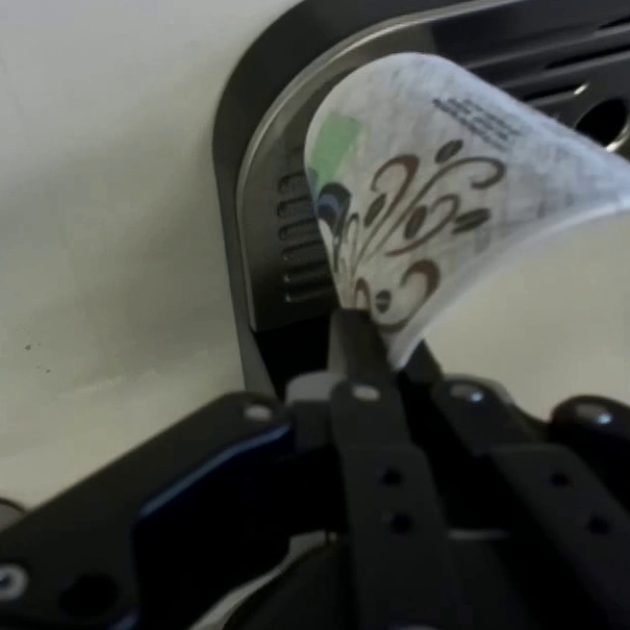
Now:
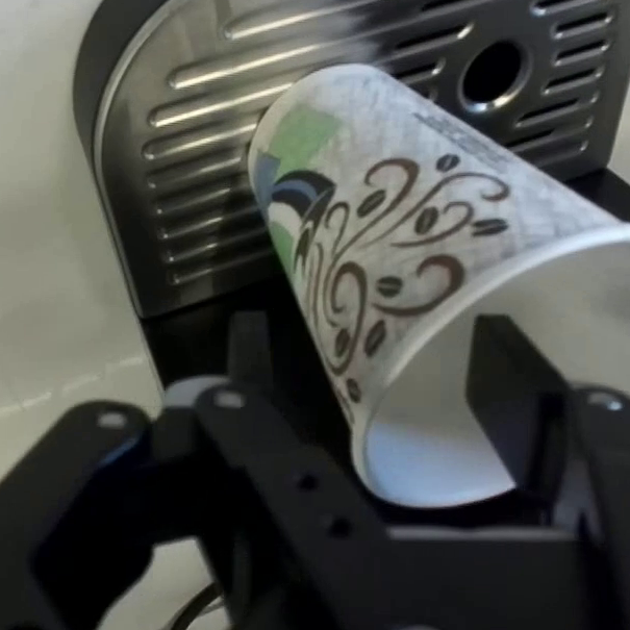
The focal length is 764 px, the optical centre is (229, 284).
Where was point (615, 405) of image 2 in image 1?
on the gripper
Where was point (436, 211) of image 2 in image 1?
moved
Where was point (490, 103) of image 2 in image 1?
hidden
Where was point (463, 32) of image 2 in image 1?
[579, 90]
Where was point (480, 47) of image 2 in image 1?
[592, 103]
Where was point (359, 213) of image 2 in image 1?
moved
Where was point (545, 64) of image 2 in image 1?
out of view
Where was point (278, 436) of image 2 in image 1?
on the gripper
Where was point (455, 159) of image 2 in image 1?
moved
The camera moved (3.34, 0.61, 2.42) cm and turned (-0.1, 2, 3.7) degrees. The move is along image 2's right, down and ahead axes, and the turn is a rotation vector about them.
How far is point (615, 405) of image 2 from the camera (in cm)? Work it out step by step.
Same point in image 1: it moves with the camera, so can't triangulate
Depth ≈ 12.4 cm
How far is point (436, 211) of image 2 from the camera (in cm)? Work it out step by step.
Same point in image 1: it moved, so can't triangulate
Depth ≈ 17.8 cm
